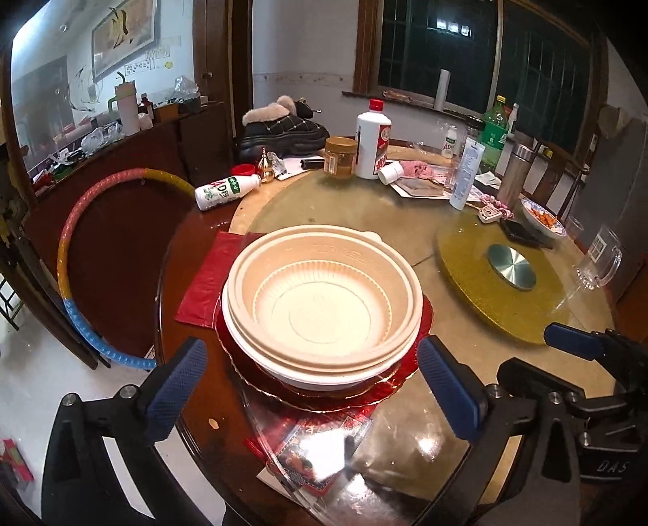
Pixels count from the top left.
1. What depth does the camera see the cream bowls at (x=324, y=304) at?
~22.0 cm
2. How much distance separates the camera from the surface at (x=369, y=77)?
~131.6 cm
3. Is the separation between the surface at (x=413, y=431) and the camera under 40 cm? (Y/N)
Y
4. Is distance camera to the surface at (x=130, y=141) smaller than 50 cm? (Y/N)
N
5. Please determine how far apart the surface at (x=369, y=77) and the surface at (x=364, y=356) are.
~181.0 cm
